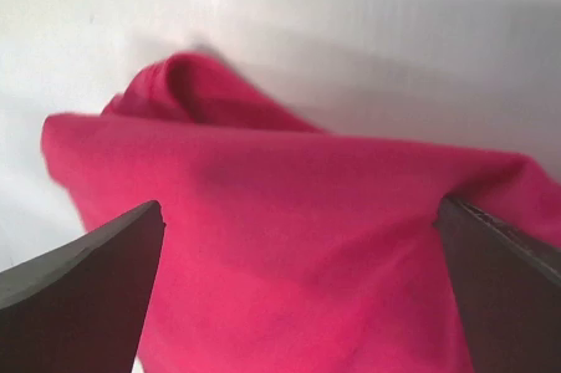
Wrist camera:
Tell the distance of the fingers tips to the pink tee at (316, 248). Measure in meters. 0.025m
